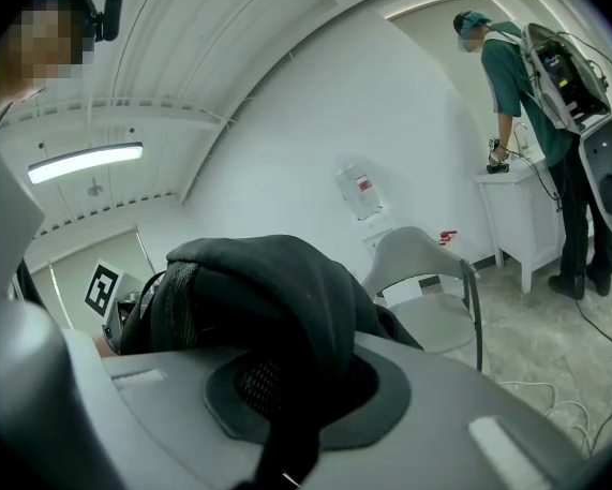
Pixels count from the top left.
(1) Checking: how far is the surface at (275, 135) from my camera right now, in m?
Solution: Roughly 1.725 meters from the viewpoint.
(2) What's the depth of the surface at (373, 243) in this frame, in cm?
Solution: Estimated at 125.6 centimeters.
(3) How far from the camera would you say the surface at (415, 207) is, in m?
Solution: 1.253 meters or so.
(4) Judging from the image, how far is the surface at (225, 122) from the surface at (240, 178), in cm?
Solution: Roughly 85.6 centimeters in a straight line.
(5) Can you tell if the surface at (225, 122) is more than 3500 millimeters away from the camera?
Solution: Nope.
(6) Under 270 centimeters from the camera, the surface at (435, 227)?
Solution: Yep.
